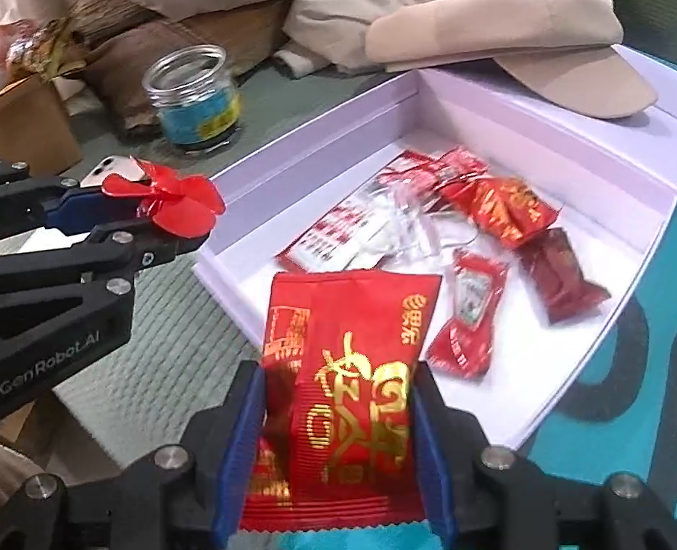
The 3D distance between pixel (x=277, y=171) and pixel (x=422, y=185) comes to 98 millimeters.
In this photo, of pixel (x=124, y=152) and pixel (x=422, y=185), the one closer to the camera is pixel (x=422, y=185).
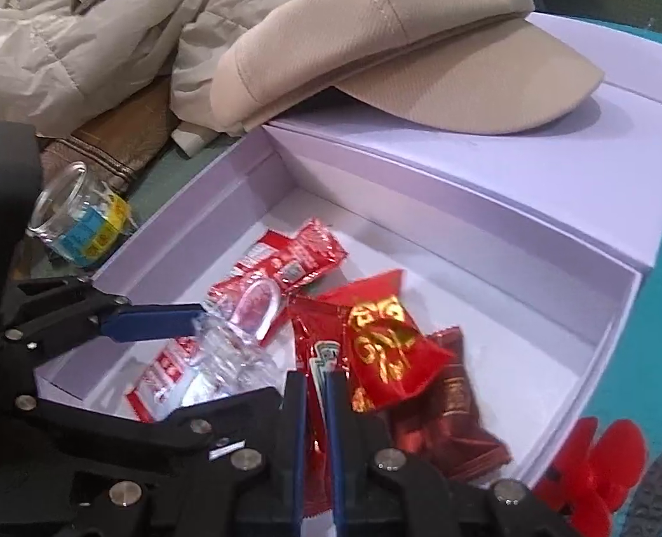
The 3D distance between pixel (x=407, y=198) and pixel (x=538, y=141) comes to 68 millimeters.
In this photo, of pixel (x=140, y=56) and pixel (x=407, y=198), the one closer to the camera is pixel (x=407, y=198).
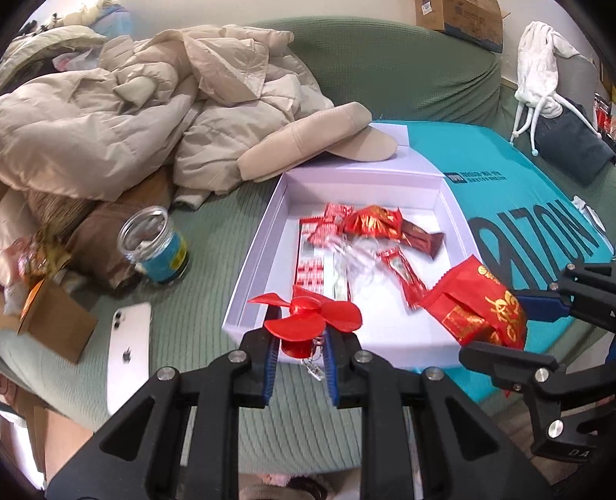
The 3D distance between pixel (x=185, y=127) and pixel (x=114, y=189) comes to 173 millimeters.
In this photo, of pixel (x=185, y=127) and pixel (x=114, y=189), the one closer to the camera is pixel (x=114, y=189).
